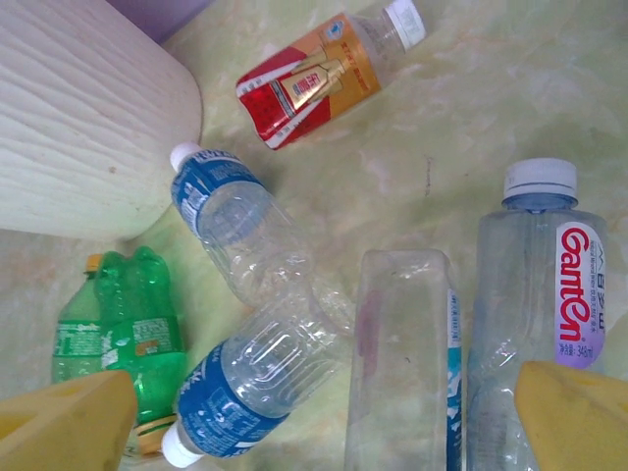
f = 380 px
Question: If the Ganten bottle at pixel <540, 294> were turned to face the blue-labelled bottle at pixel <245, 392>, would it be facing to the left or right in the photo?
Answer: left

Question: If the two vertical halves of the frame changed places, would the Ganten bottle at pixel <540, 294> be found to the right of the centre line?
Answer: no

